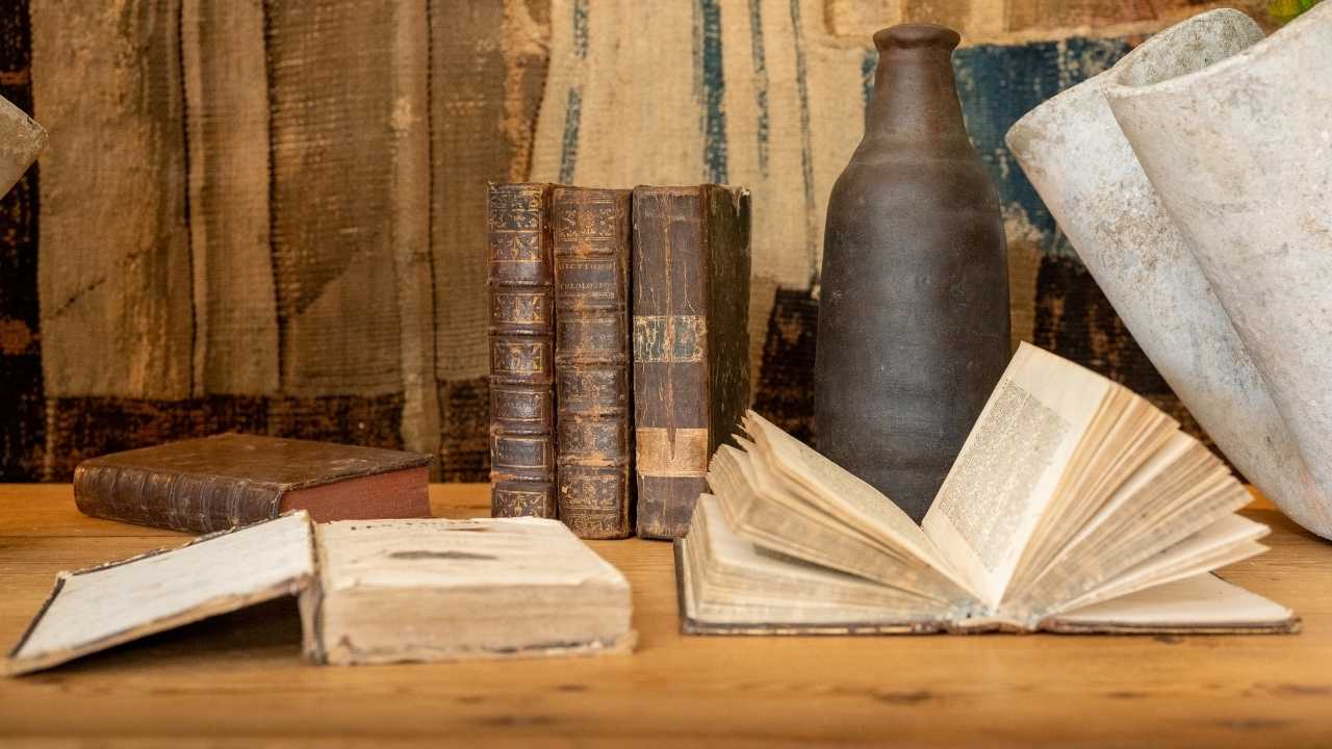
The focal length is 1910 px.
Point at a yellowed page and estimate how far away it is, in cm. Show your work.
Location: (1012, 465)
Edges: (961, 572), (1065, 361)
Apparent span = √((1065 − 961)² + (572 − 361)²) = 235 px
Real span ≈ 10.6 cm
Distance = focal length × real span / apparent span = 1910 × 10.6 / 235 = 86.2 cm
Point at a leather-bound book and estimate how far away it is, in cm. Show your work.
Location: (251, 483)
Edges: (75, 485), (427, 480)
Apparent span = √((427 − 75)² + (485 − 480)²) = 352 px
Real span ≈ 19.2 cm
Distance = focal length × real span / apparent span = 1910 × 19.2 / 352 = 104.2 cm
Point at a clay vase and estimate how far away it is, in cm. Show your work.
Location: (910, 280)
Edges: (898, 504), (922, 28)
Apparent span = √((922 − 898)² + (504 − 28)²) = 477 px
Real span ≈ 24.9 cm
Distance = focal length × real span / apparent span = 1910 × 24.9 / 477 = 99.7 cm
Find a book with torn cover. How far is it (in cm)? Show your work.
Location: (990, 531)
Edges: (675, 552), (1261, 525)
Apparent span = √((1261 − 675)² + (552 − 525)²) = 587 px
Real span ≈ 25.2 cm
Distance = focal length × real span / apparent span = 1910 × 25.2 / 587 = 82.0 cm
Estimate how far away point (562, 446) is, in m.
1.035
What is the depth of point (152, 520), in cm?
104.7
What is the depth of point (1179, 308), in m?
0.988
